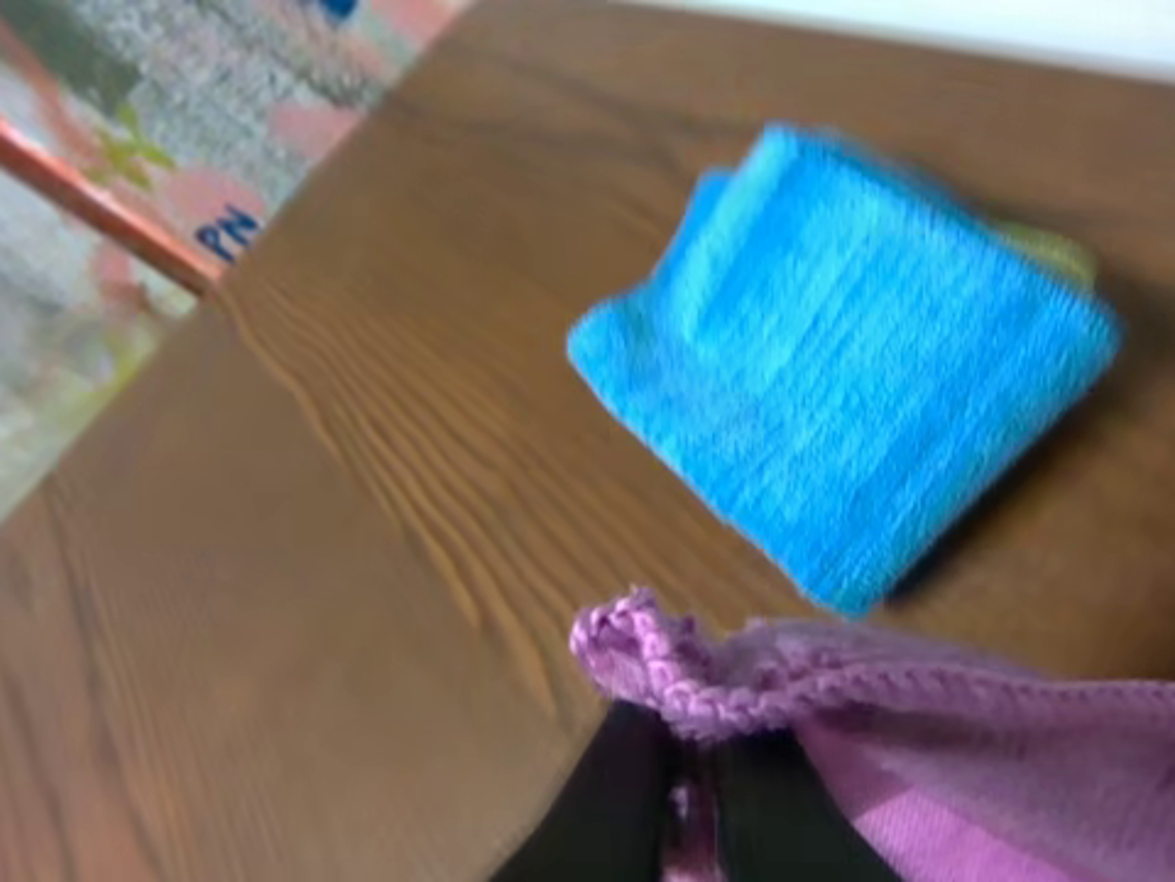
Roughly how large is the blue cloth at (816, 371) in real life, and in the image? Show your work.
Real size ~ 12.3 cm
Edges: (703, 499), (961, 210)
Size in the image = sqrt((961 - 703)**2 + (499 - 210)**2) = 387 px
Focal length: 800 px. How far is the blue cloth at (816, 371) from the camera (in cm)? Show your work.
Depth = focal length * real size / size in the image = 800 * 12.3 / 387 = 25.4 cm
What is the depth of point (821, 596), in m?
0.243
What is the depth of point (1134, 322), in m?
0.274
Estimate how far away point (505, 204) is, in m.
0.487
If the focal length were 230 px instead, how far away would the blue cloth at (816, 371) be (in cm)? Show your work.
Depth = focal length * real size / size in the image = 230 * 12.3 / 387 = 7.3 cm
